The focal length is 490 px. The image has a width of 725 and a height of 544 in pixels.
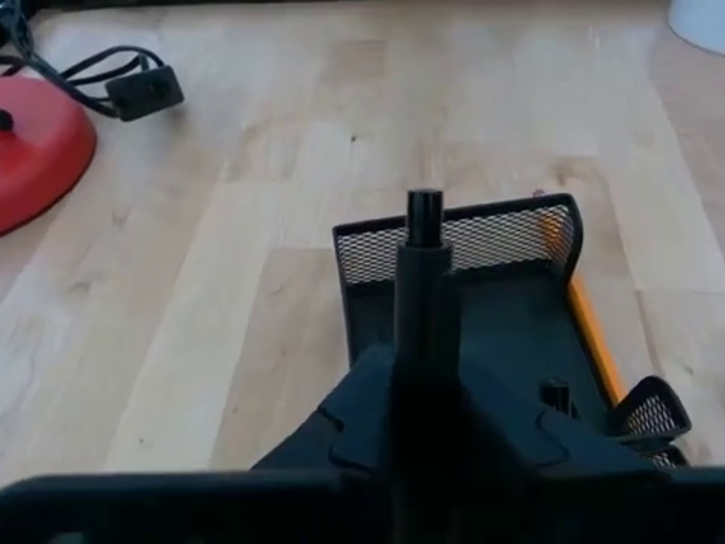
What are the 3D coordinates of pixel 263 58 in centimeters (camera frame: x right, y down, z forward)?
(-7.6, -16.4, 37.6)

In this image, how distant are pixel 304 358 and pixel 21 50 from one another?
0.36 meters

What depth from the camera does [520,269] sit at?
24.3 centimetres

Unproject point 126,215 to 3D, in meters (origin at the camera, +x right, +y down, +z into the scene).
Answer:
(-0.142, -0.034, 0.293)

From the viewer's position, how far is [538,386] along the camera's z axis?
0.21m

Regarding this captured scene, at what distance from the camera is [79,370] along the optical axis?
0.24 meters

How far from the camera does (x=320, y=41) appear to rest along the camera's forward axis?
0.38 meters

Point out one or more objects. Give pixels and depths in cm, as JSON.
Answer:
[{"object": "dark pen", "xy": [419, 287], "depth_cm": 8.3}]

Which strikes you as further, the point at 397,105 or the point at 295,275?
the point at 397,105

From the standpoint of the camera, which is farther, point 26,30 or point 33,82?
point 26,30

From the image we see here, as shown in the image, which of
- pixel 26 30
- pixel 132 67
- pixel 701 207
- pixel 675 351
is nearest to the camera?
pixel 675 351

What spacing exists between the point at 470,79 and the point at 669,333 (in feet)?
0.69

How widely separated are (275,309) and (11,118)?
21.3 cm

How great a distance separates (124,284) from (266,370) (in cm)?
9.9

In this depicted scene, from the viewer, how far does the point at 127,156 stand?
12.76 inches

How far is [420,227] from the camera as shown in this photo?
8.3 cm

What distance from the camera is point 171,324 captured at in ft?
0.81

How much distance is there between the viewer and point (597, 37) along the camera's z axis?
0.36 m
